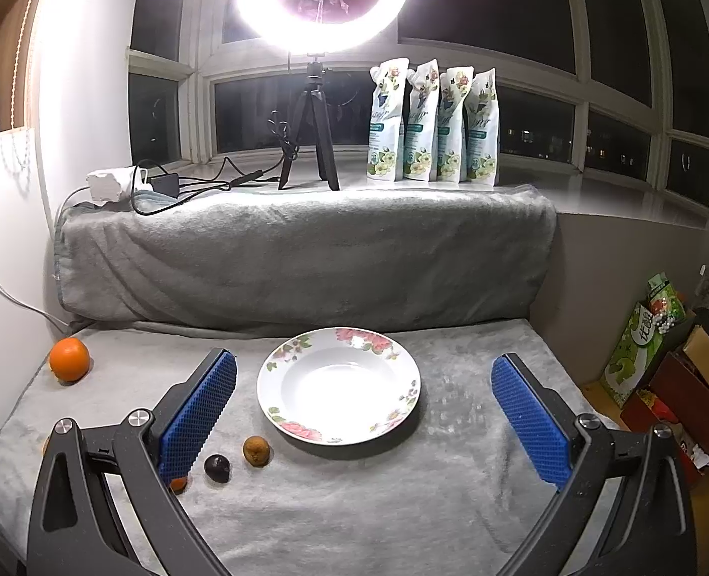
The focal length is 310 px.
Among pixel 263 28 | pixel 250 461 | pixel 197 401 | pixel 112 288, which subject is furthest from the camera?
pixel 112 288

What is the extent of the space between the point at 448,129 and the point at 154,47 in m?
0.96

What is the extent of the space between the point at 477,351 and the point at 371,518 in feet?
0.88

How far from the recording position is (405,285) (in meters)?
0.42

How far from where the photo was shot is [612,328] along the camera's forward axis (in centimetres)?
51.8

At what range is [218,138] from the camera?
1.02 metres

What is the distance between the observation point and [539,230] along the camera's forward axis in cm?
38.3

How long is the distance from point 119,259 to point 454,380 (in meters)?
0.51

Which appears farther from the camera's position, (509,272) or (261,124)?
(261,124)

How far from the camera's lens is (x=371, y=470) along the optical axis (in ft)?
0.85

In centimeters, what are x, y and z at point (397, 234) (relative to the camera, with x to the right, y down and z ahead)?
(5.4, -6.7, 38.2)

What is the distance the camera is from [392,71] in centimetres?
43.0

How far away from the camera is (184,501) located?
0.685ft

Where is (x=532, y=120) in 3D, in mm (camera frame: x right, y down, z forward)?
(751, -691, 1000)

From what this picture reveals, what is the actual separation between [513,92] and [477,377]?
46.36 inches

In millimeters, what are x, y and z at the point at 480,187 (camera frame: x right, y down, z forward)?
(218, -171, 482)

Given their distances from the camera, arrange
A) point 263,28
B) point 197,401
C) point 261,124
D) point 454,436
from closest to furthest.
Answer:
1. point 197,401
2. point 454,436
3. point 263,28
4. point 261,124

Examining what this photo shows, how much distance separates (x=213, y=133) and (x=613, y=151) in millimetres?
1846

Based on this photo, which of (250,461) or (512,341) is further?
(512,341)

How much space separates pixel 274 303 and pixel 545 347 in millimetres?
393

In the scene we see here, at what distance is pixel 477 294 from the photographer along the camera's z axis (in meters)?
0.43

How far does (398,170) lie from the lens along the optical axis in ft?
1.70

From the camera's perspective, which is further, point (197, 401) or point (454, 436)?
point (454, 436)
